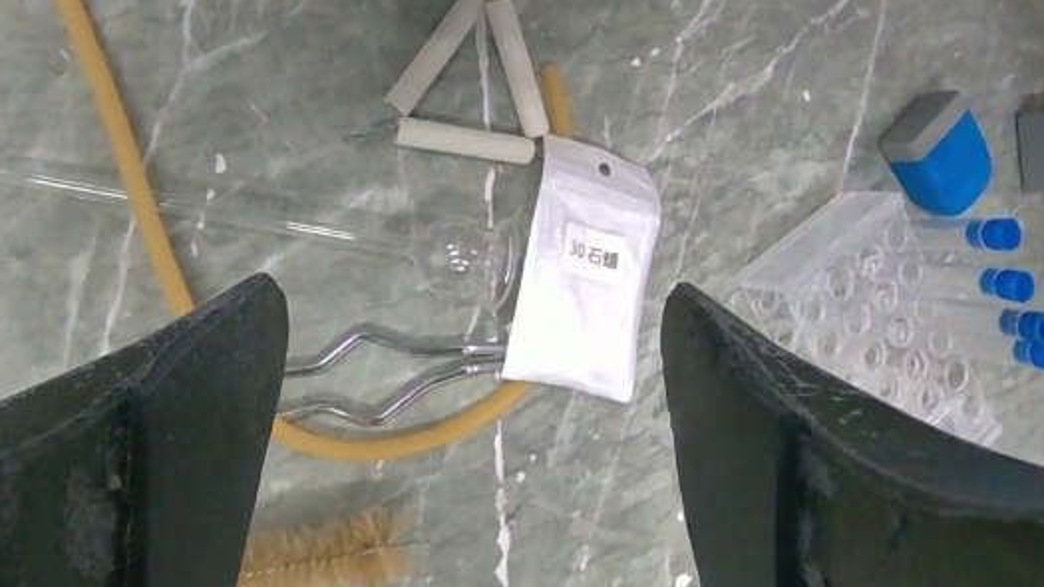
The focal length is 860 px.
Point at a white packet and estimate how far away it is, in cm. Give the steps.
Location: (599, 199)
Edges: (567, 386), (608, 153)
Span in pixels = √((608 − 567)² + (386 − 153)²) = 237 px
Physical span ≈ 9.4 cm
Distance = focal length × physical span / span in pixels = 860 × 9.4 / 237 = 34.1 cm
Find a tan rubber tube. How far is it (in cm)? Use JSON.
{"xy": [412, 442], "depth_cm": 32.1}
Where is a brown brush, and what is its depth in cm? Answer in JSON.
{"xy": [313, 562], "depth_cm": 29.7}
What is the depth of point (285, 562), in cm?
29.3
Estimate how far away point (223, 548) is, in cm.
11.7
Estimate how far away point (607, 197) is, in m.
0.342
